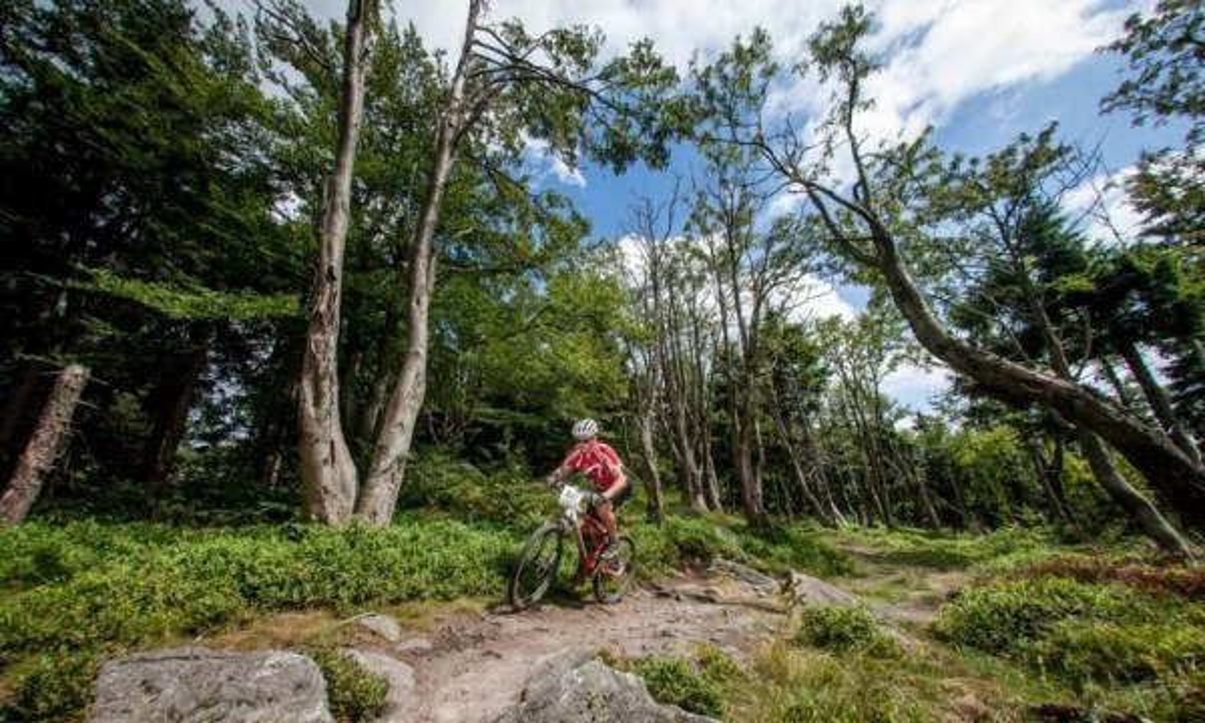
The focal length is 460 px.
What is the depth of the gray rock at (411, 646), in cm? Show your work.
Endpoints: (395, 646), (432, 647)
Actual size ≈ 35.0 cm
Size in the image = √((432 - 395)² + (647 - 646)²) = 37 px
Depth = focal length · actual size / size in the image = 460 · 35.0 / 37 = 435.1 cm
